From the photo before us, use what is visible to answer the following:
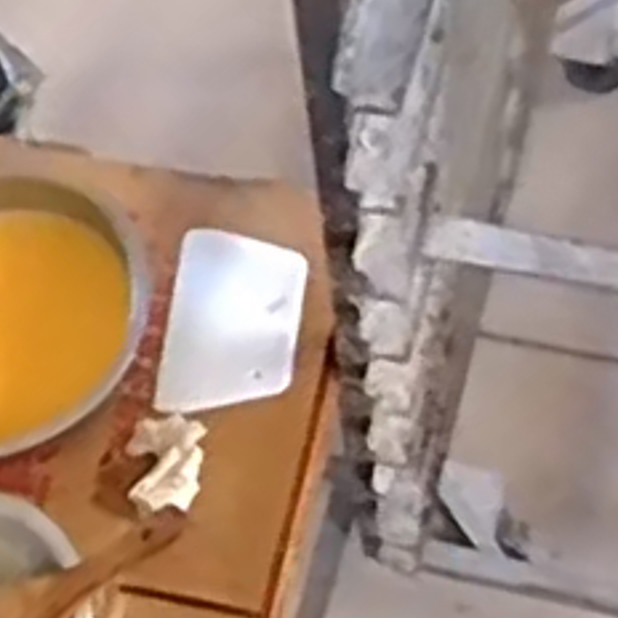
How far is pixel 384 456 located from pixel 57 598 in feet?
1.035

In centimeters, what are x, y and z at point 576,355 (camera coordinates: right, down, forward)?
(29.2, 5.1, 167.3)

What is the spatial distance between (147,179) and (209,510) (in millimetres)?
268

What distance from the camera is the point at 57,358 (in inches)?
41.42

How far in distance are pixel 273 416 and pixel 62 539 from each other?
0.177m

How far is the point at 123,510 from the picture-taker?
3.495 ft

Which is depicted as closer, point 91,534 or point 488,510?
point 91,534

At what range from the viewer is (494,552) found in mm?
1472

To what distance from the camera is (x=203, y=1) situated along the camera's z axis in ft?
6.428

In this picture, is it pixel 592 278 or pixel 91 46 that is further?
pixel 91 46

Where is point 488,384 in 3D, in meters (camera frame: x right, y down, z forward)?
(0.194, 0.082, 1.654)

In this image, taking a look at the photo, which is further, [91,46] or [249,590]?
[91,46]

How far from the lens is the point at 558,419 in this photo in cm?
165.7

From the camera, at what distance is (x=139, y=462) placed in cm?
108.0

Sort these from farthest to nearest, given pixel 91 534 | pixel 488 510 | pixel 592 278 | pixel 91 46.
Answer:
pixel 91 46 → pixel 488 510 → pixel 91 534 → pixel 592 278

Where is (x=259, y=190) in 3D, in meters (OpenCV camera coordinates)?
(-0.038, -0.091, 1.166)

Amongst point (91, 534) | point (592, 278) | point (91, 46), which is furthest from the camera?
point (91, 46)

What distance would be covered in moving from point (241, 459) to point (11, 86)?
1.935 feet

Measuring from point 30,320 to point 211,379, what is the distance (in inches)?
5.44

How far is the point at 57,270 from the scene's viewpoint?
1.076 m

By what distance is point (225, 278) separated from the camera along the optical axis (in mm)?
1141

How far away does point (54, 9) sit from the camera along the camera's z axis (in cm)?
199.9

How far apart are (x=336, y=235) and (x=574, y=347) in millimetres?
801
